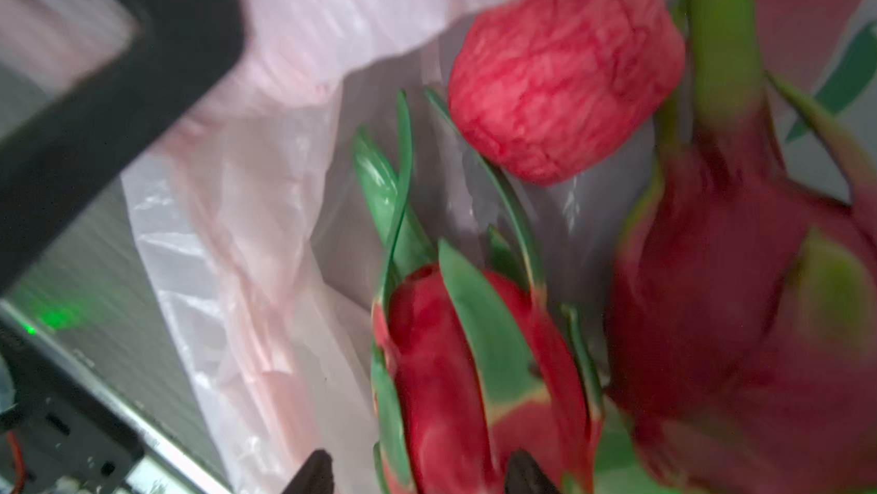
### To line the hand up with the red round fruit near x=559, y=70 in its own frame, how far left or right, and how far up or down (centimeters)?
In the gripper frame, pointing the fingers straight at the red round fruit near x=559, y=70 calls for a shift of 3.3cm to the right and 9.0cm up.

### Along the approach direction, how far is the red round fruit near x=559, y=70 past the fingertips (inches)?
About 1.5in, forward only.

